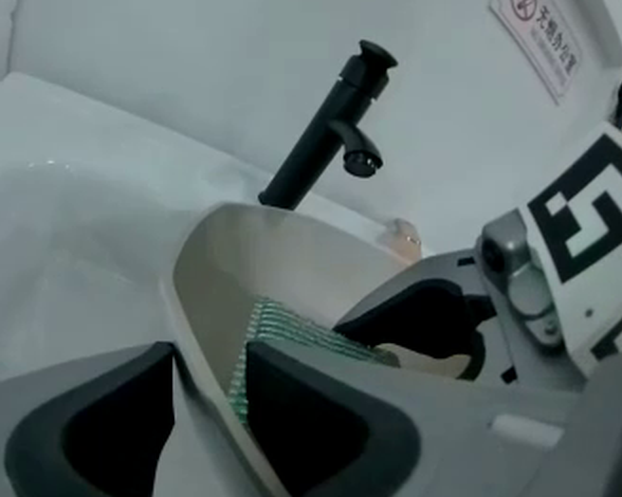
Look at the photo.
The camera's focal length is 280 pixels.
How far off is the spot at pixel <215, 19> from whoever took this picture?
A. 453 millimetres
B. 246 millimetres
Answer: B. 246 millimetres
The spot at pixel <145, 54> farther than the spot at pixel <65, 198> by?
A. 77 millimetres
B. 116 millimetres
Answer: A. 77 millimetres
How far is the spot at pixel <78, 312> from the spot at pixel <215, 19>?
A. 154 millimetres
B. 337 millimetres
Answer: B. 337 millimetres
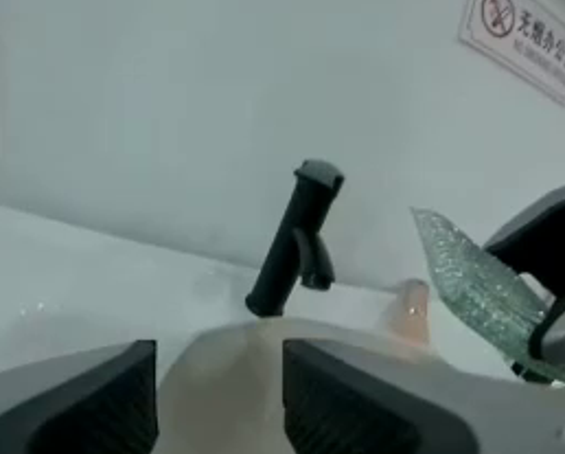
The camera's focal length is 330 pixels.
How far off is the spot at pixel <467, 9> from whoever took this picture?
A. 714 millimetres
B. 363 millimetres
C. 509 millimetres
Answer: B. 363 millimetres
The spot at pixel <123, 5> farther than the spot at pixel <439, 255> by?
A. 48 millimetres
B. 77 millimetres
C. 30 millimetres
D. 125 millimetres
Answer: D. 125 millimetres
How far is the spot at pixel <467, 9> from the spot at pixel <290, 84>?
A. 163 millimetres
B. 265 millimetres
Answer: B. 265 millimetres
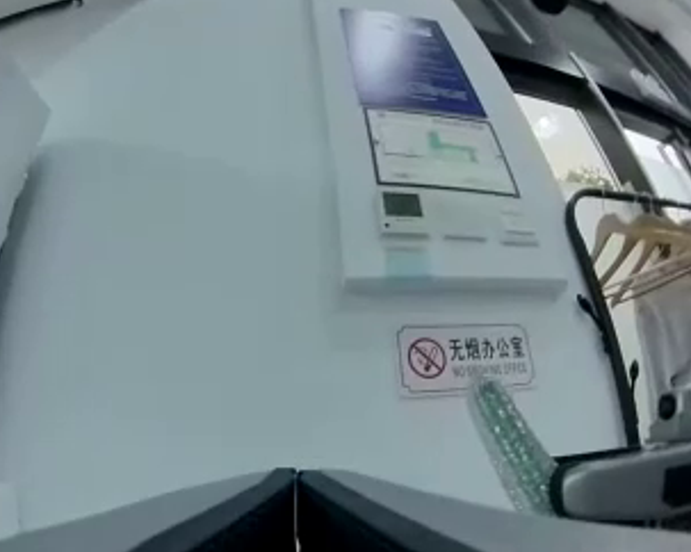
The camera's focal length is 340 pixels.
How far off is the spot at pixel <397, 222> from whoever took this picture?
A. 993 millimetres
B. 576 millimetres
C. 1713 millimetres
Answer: B. 576 millimetres
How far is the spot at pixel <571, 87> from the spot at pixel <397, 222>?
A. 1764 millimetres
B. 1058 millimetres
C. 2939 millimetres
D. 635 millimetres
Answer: A. 1764 millimetres
